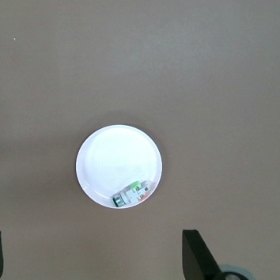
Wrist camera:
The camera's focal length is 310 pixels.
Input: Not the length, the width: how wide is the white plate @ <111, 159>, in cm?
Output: 18.8 centimetres
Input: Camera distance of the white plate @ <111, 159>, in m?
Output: Somewhere near 0.667 metres.
